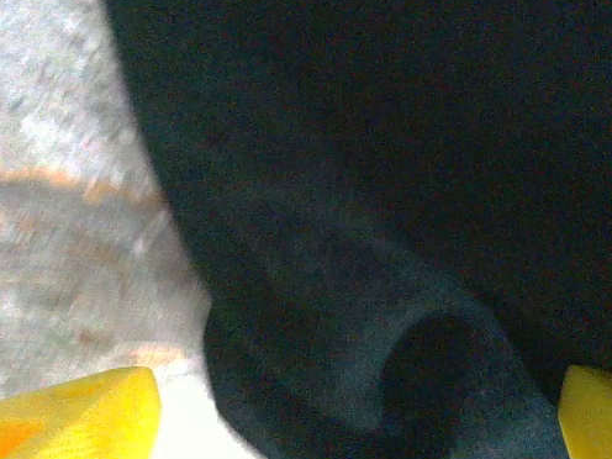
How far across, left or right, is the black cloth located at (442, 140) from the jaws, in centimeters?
1.7 centimeters right
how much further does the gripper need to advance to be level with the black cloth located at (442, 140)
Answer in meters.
0.025 meters
